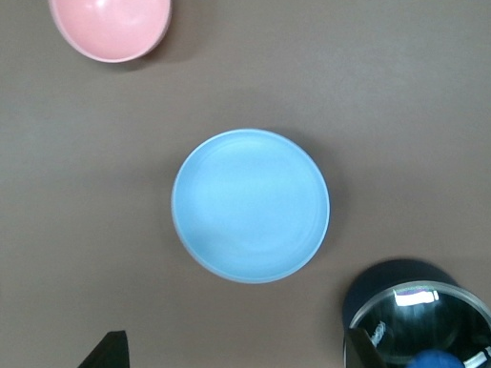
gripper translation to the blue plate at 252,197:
Right 1 millimeter, up 28 millimeters and forward 320 millimeters.
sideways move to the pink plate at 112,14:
Left 168 millimeters.
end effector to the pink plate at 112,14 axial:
313 millimeters.
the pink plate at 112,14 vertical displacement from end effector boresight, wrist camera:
Up 252 millimeters.
